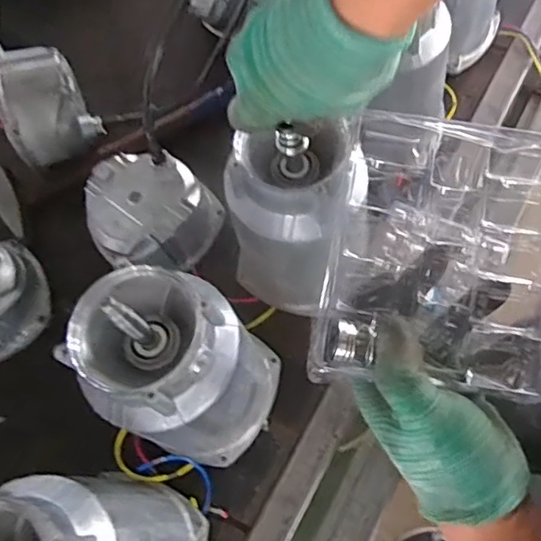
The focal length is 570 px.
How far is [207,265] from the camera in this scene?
686mm

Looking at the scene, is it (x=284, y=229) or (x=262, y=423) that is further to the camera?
(x=262, y=423)

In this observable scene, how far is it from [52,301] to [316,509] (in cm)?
69.5

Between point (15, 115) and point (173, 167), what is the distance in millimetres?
166

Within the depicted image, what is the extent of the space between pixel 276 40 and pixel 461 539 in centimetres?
28.4

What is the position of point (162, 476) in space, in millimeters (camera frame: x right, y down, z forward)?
(-100, 192, 559)

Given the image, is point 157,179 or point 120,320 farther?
point 157,179

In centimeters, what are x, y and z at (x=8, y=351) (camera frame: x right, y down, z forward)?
(-26.8, 8.2, 62.6)

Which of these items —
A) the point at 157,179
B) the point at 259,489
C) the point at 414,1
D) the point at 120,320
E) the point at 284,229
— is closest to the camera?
the point at 414,1

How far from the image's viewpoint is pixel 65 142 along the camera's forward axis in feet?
2.12

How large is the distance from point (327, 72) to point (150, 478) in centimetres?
41.9

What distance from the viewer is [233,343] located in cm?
43.0

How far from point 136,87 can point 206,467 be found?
513mm

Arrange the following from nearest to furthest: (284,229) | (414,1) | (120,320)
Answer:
(414,1) < (120,320) < (284,229)

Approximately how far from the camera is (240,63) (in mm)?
324

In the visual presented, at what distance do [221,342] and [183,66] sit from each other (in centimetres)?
47.4

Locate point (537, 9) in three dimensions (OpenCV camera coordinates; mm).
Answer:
(361, -352, 726)

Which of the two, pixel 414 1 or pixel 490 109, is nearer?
pixel 414 1

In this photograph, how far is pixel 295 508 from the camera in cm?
53.8

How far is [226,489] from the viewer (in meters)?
0.55

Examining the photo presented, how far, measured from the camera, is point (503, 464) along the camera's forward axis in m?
0.30

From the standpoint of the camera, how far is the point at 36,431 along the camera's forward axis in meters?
0.64

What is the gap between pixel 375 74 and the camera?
29.8cm
